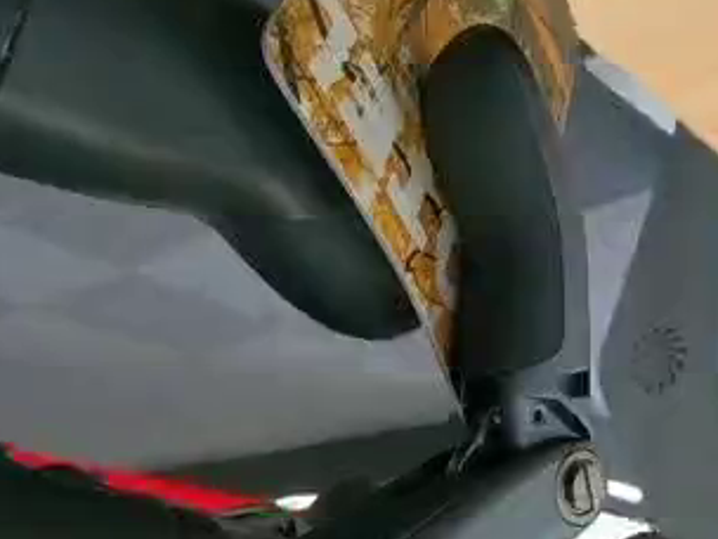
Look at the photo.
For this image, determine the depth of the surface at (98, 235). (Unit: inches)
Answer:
Close to 96.8 in.
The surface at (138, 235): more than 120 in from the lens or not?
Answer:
No.
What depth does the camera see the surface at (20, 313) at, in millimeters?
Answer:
It's 2995 mm away.
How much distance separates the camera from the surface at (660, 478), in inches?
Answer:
47.7 in, roughly.
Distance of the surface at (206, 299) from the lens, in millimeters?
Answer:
Roughly 2763 mm.
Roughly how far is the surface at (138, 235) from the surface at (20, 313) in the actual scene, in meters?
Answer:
About 0.736 m.
